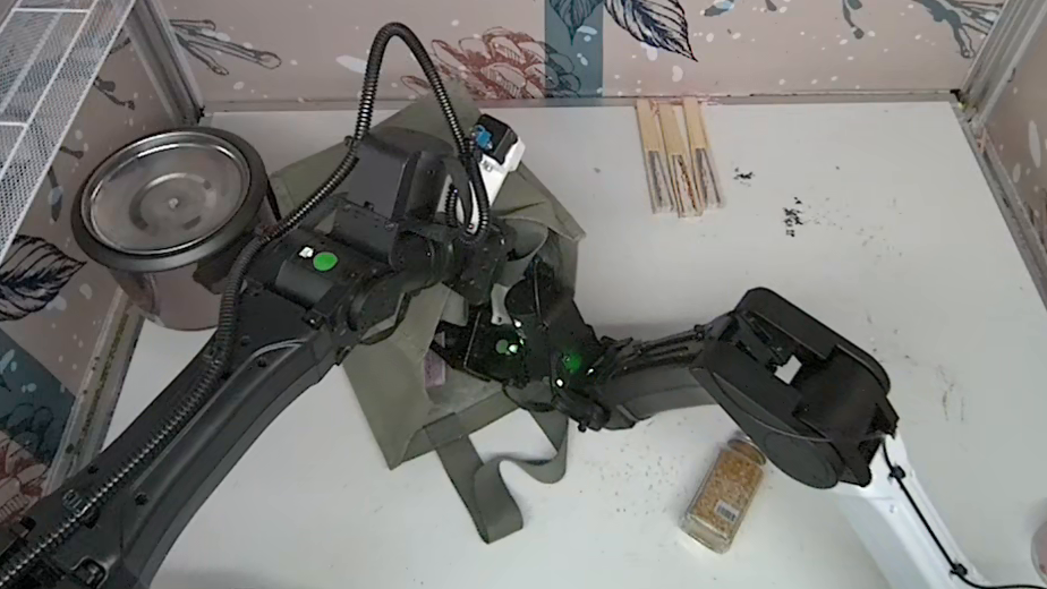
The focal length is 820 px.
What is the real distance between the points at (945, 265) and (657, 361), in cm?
54.8
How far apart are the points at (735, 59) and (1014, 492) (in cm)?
65.7
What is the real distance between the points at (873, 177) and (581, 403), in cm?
58.9
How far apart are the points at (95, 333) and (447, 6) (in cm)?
62.2
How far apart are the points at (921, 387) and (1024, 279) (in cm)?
22.5
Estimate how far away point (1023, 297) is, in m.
1.024
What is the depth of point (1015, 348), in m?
0.973
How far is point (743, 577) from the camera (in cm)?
82.0
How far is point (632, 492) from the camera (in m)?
0.872
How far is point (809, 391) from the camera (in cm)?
59.3
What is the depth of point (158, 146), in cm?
95.9
